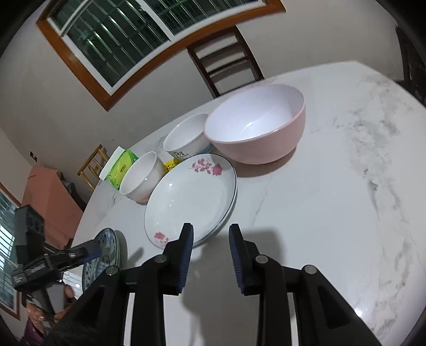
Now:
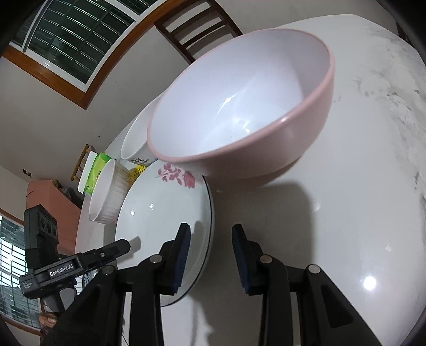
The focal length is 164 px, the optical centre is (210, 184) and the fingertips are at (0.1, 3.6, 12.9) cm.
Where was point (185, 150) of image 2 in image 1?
[227, 138]
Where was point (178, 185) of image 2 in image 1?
[207, 174]
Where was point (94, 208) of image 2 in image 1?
[126, 187]
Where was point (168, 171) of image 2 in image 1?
[201, 165]
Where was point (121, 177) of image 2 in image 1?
[159, 164]
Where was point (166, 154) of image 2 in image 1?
[216, 139]
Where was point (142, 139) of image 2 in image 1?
[188, 136]
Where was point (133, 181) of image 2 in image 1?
[168, 170]
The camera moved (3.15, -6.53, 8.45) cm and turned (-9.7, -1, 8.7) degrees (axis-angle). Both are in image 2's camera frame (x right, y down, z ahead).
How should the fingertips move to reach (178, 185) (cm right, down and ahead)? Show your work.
Match in image 1: (207, 174)
Lens distortion: small
Without the rotation = (207, 174) rotated by (9.7, 1, -8.7) degrees = (206, 146)
Disparity in y = 146 − 185 = -39 px
Pixels from centre = 146 − 184 = -38 px
Depth = (focal length × move down − pixels from centre × move ahead) ÷ disparity = (164 × (-6.53) − (-38) × 8.45) ÷ (-39) = (-1070.92 − (-321.1)) ÷ (-39) = -749.82 ÷ (-39) = 19.2 cm
Right of the camera = (x − centre x) × depth ÷ focal length = (178 − 210) × 19.2 ÷ 164 = -3.7 cm
Down from the camera = (y − centre y) × depth ÷ focal length = (185 − 184) × 19.2 ÷ 164 = 0.1 cm
From the fingertips = (right, down, depth) − fingertips = (-3.7, 0.1, 19.2) − (0.1, 3.6, 12.9) = (-3.8, -3.5, 6.3) cm
Would closing now pinch that exact spot? no
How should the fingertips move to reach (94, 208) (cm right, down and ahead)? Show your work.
Match in image 1: (126, 187)
Lens distortion: too large to triangulate
Estimated depth ≈ 25.1 cm
Right of the camera ≈ -21.8 cm
Down from the camera ≈ 4.6 cm
From the fingertips = (right, down, depth) − fingertips = (-21.8, 4.6, 25.1) − (0.1, 3.6, 12.9) = (-21.9, 1.0, 12.2) cm
Would closing now pinch that exact spot? no
